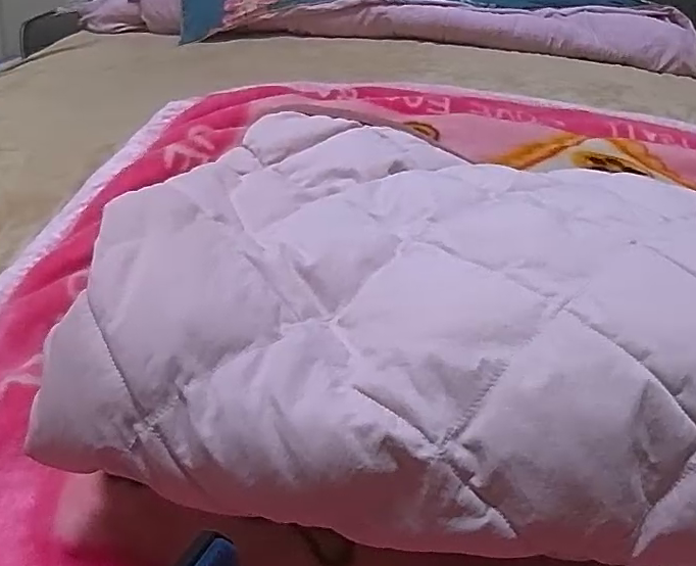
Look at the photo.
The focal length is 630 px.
Locate the pale pink quilted padded garment and estimate the distance from the camera (cm). If it isn't there, say "null".
Answer:
[545, 348], 21 cm
is the point at [449, 343] further away than 40 cm from cam
Answer:
no
